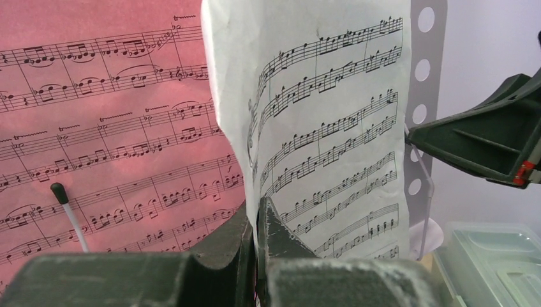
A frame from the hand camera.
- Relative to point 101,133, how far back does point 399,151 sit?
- 7 cm
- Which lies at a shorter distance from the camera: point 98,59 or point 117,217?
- point 98,59
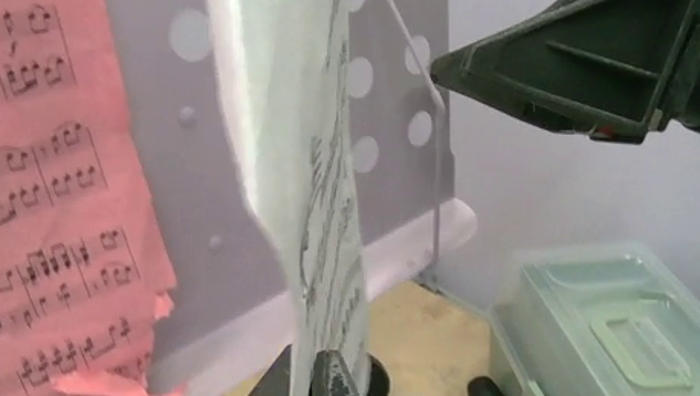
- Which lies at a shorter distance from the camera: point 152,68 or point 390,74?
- point 152,68
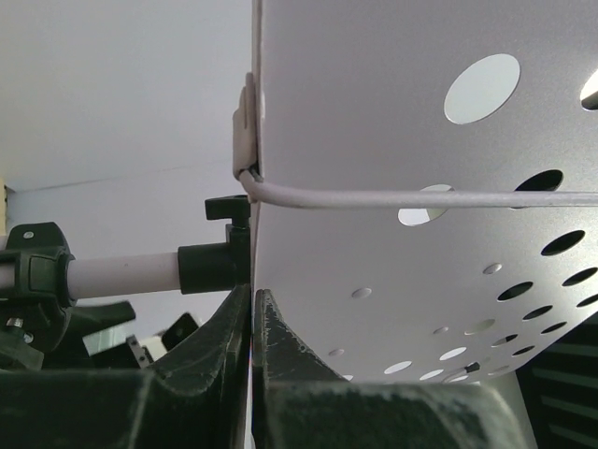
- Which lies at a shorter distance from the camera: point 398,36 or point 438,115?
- point 398,36
